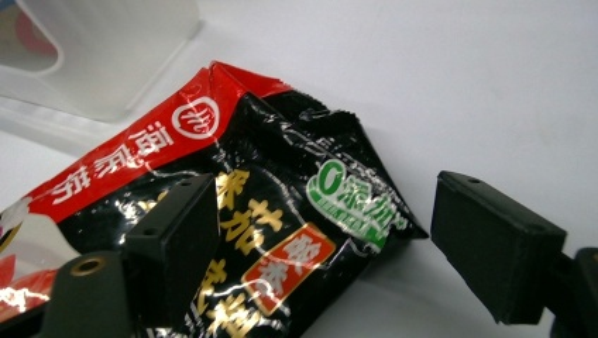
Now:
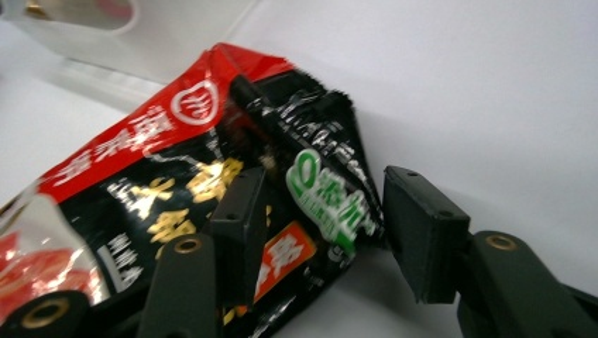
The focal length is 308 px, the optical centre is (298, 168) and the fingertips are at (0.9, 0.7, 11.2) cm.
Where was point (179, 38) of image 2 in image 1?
[108, 78]
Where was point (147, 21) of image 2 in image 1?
[73, 63]
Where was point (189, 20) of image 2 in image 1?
[118, 61]
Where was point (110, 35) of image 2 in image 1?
[36, 77]
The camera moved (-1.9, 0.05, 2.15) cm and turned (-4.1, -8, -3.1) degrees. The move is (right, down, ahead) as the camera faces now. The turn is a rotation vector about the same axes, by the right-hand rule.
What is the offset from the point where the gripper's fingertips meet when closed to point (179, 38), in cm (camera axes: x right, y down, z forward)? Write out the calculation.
Same point in image 1: (108, 78)
Lens distortion: small, but the shift is too small to rely on once the turn is undone
Estimated depth ≈ 18.8 cm
Right of the camera = (x − centre x) × depth / focal length = (179 − 298) × 18.8 / 308 = -7.3 cm
Down from the camera = (y − centre y) × depth / focal length = (38 − 168) × 18.8 / 308 = -7.9 cm
Offset = (right, down, depth) − fingertips = (-7.3, -7.9, 18.8) − (0.9, 0.7, 11.2) = (-8.2, -8.6, 7.6) cm
Would closing now pinch that exact spot? no
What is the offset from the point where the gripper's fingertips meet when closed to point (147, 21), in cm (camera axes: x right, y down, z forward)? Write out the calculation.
Same point in image 1: (73, 63)
Lens distortion: small
Corrected for the turn = (73, 63) rotated by (4.1, 8, 3.1) degrees = (134, 38)
Parallax in y = 38 − 21 = 17 px
Pixels from centre = 38 − 168 = -130 px
Depth = (focal length × move down − pixels from centre × move ahead) / parallax = (308 × 0.05 − (-130) × 2.15) / 17 = (15.4 − (-279.5)) / 17 = 294.9 / 17 = 17.3 cm
Right of the camera = (x − centre x) × depth / focal length = (147 − 298) × 17.3 / 308 = -8.5 cm
Down from the camera = (y − centre y) × depth / focal length = (21 − 168) × 17.3 / 308 = -8.3 cm
Offset = (right, down, depth) − fingertips = (-8.5, -8.3, 17.3) − (0.9, 0.7, 11.2) = (-9.4, -9.0, 6.1) cm
Would closing now pinch that exact spot? no
